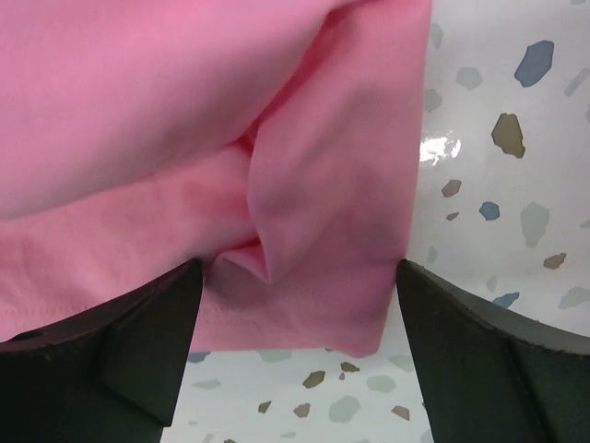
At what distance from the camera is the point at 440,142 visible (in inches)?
5.46

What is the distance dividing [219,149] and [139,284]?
2.82 inches

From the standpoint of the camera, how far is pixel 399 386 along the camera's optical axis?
0.188 metres

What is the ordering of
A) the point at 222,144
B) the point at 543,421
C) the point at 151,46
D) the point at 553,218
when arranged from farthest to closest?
the point at 553,218 > the point at 222,144 > the point at 151,46 > the point at 543,421

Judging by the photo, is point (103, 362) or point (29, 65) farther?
point (29, 65)

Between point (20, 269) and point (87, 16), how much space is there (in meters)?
0.106

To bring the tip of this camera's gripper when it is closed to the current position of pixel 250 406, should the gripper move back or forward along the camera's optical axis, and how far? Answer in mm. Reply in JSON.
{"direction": "forward", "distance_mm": 41}

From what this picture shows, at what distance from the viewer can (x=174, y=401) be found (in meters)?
0.119

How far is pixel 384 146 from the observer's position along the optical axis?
127 millimetres

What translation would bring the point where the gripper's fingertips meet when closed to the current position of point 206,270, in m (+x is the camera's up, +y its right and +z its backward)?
(0.000, -0.038, 0.000)

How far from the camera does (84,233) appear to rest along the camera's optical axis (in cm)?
14.9

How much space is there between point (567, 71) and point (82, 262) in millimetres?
205

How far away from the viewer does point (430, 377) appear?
4.42 inches

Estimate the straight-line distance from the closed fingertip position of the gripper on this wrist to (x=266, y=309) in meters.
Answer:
0.023

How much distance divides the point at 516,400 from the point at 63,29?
0.474 feet

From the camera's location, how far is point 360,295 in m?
0.153

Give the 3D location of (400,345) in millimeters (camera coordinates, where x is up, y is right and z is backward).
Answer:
(-58, 48, -177)

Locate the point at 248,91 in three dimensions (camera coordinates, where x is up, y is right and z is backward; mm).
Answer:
(40, -16, -108)

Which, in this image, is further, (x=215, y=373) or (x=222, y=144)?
(x=215, y=373)

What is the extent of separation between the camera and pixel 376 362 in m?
0.181

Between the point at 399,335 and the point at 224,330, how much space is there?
8.3 centimetres

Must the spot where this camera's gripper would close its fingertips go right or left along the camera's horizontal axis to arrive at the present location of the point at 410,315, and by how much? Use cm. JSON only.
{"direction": "right", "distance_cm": 4.1}

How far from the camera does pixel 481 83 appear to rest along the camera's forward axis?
13.1 centimetres

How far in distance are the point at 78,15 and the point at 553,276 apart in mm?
207

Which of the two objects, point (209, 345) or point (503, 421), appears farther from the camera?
point (209, 345)

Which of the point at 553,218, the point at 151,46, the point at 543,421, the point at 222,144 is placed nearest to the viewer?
the point at 543,421

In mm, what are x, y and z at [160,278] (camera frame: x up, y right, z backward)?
(-17, -47, -121)
